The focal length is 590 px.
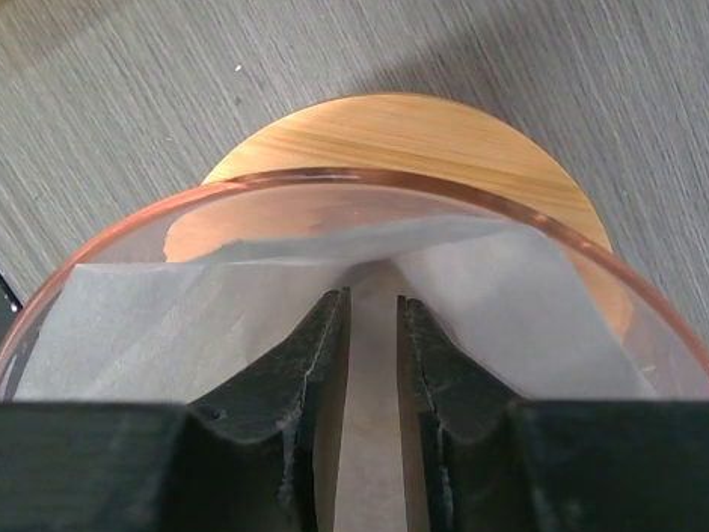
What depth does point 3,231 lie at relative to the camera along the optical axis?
0.317 metres

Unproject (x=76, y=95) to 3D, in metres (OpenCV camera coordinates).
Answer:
(-0.134, -0.083, 0.286)

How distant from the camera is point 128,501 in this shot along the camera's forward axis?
0.033 meters

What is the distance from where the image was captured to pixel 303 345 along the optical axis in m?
0.107

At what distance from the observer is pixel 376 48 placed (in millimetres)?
263

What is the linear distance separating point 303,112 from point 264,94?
0.483 feet

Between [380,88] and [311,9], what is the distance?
46mm

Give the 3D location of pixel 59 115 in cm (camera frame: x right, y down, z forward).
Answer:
(-14.4, -7.4, 29.1)

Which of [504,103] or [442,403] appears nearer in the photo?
[442,403]

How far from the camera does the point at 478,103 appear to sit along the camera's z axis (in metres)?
0.266

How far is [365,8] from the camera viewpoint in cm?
25.7

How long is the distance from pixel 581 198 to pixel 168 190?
219 millimetres

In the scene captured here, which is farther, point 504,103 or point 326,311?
point 504,103

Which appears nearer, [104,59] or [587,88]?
[587,88]

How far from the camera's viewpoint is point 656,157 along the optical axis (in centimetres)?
26.5

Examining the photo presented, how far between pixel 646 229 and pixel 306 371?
0.779ft

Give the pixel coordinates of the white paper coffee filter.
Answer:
(530, 314)

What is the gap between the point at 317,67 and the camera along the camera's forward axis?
268 mm
